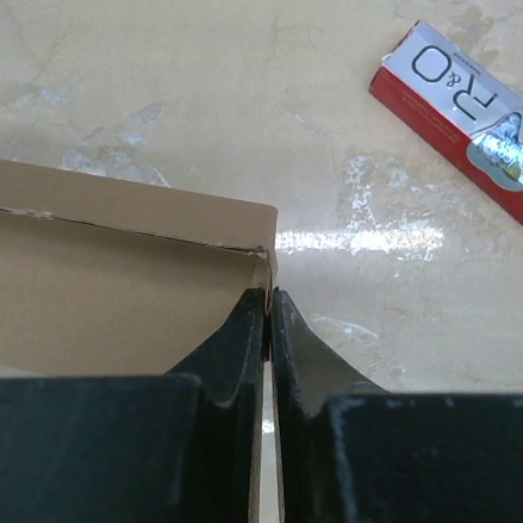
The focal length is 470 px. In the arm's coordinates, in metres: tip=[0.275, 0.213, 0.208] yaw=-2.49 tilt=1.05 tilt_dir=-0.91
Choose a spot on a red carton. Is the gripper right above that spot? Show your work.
Red carton: pixel (477, 118)
Spot straight below the gripper: (275, 314)
Error right in the picture ~ 0.139 m
Error up in the picture ~ 0.130 m
Picture right, in the arm's axes = (cos(yaw), sin(yaw)) = (cos(-2.49), sin(-2.49)) = (-0.795, -0.606)
Picture up, in the arm's axes = (-sin(yaw), cos(yaw)) = (0.606, -0.795)
Move = error right * picture right + error up * picture up = 0.139 * (-0.795, -0.606) + 0.130 * (0.606, -0.795) = (-0.032, -0.188) m
Goal = tip + move = (0.275, 0.213) + (-0.032, -0.188) = (0.243, 0.025) m
Distance to move = sqrt((-0.032)**2 + (-0.188)**2) = 0.191 m
Lined up (within 0.02 m)? 0.191 >= 0.02, so no
